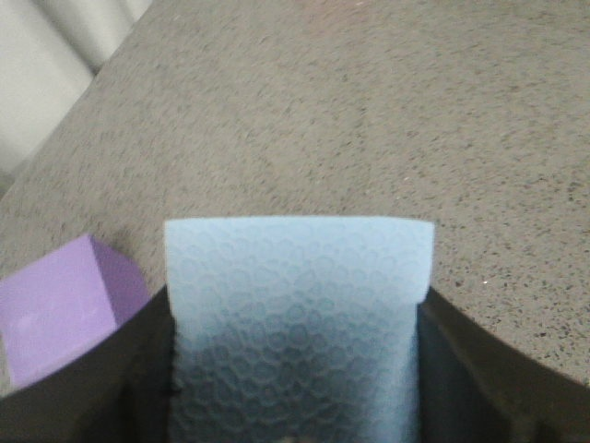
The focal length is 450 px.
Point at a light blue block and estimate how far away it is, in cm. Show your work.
Position in the image: (293, 308)
Opposite edges: (177, 329), (415, 329)
Size in pixels = 415 - 177 = 238 px
Actual size ≈ 5.0 cm
Depth = focal length · actual size / size in pixels = 450 · 5.0 / 238 = 9.5 cm
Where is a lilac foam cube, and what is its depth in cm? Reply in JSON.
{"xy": [70, 299], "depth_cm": 24.3}
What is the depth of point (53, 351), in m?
0.232
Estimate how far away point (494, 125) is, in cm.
31.3
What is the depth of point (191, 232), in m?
0.094
